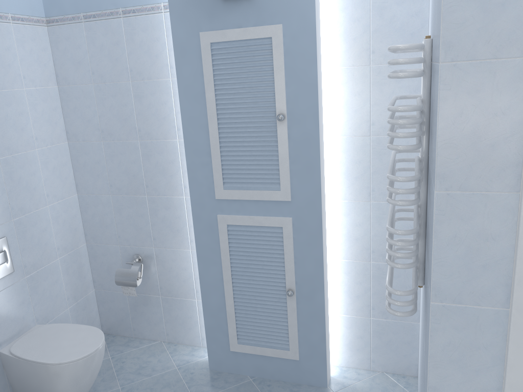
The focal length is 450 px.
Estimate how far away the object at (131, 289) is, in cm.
279.9
